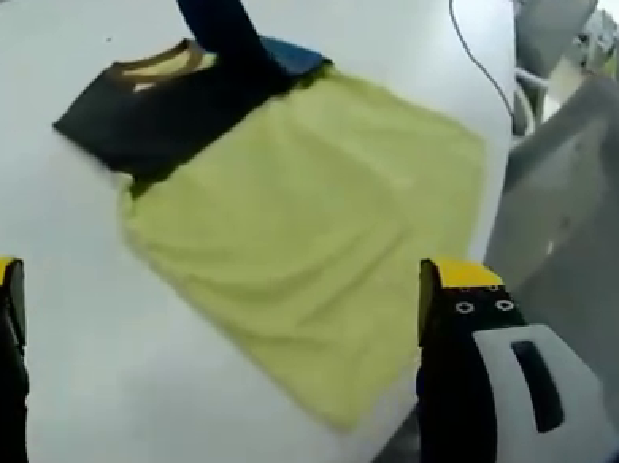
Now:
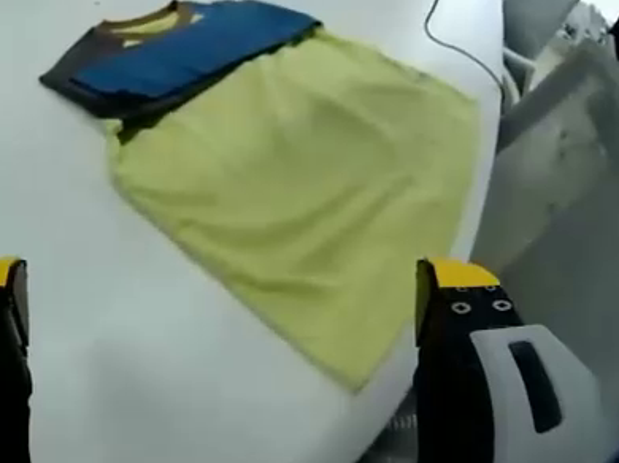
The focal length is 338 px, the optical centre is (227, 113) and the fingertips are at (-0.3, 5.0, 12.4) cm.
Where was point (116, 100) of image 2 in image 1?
[128, 150]
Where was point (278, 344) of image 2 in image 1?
[277, 394]
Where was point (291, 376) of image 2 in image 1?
[287, 419]
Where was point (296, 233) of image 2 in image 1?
[299, 287]
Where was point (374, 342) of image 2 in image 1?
[368, 389]
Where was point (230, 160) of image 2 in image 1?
[238, 214]
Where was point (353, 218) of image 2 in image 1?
[355, 269]
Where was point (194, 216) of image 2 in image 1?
[201, 272]
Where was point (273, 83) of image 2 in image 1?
[282, 129]
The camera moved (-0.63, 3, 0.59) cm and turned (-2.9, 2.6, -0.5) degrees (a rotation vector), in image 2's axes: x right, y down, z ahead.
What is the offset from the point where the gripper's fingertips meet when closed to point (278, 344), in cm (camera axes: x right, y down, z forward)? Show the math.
In image 1: (277, 394)
Lens distortion: too large to triangulate
Depth ≈ 14.5 cm
Right of the camera ≈ 2.7 cm
Down from the camera ≈ 12.2 cm
Offset = (right, down, depth) - fingertips = (2.7, 12.2, 14.5) - (-0.3, 5.0, 12.4) = (3.0, 7.2, 2.1) cm
If I closed now, would that point be between the fingertips? no
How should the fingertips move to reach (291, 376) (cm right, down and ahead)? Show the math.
In image 1: (287, 419)
Lens distortion: too large to triangulate
Depth ≈ 13.0 cm
Right of the camera ≈ 3.2 cm
Down from the camera ≈ 13.4 cm
Offset = (right, down, depth) - fingertips = (3.2, 13.4, 13.0) - (-0.3, 5.0, 12.4) = (3.5, 8.4, 0.6) cm
If I closed now, would that point be between the fingertips? no
